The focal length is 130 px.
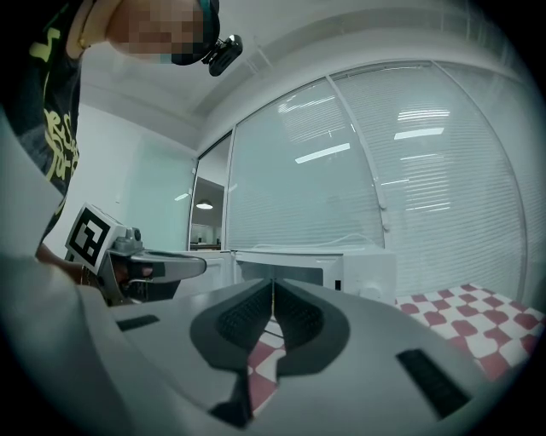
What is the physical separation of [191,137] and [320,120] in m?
2.23

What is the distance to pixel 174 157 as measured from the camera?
5.069ft

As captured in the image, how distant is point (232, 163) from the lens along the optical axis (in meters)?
1.24

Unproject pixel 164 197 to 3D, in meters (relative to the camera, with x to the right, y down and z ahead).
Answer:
(-1.402, -0.253, 1.377)

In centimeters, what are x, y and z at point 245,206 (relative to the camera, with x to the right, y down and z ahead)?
(-21.1, -7.9, 99.2)

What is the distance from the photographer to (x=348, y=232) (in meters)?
0.56

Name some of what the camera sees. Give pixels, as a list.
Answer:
- microwave [316, 268]

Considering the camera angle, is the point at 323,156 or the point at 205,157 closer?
the point at 323,156

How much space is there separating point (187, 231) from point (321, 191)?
1.71m

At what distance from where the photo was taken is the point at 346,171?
617mm

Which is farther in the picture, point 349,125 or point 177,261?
point 349,125

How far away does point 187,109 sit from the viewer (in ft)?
5.47

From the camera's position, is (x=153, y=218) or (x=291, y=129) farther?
(x=153, y=218)

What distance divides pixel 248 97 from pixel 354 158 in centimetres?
186.3

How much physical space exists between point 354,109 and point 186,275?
45.62 inches

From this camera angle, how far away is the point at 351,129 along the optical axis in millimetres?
630

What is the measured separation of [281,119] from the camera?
0.99 meters

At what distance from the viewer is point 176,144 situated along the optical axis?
5.198 ft
